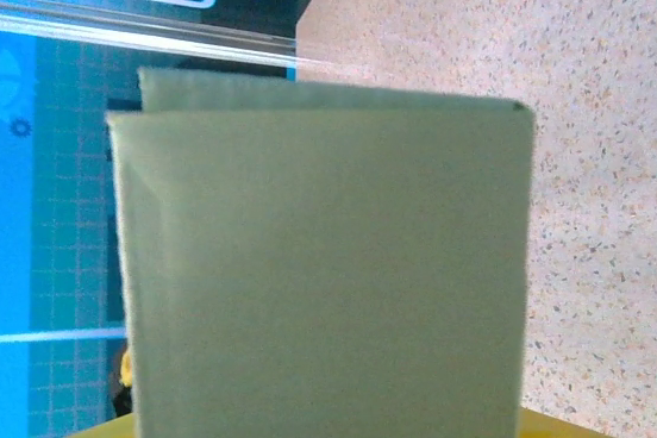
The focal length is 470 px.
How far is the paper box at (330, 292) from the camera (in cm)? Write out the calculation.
Actual size ≈ 4.5 cm
Endpoints: (125, 292), (525, 292)
Apparent size = 525 - 125 = 400 px
Distance = focal length · actual size / apparent size = 470 · 4.5 / 400 = 5.3 cm
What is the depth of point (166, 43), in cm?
77.3
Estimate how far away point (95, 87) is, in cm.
76.6
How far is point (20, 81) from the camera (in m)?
0.73
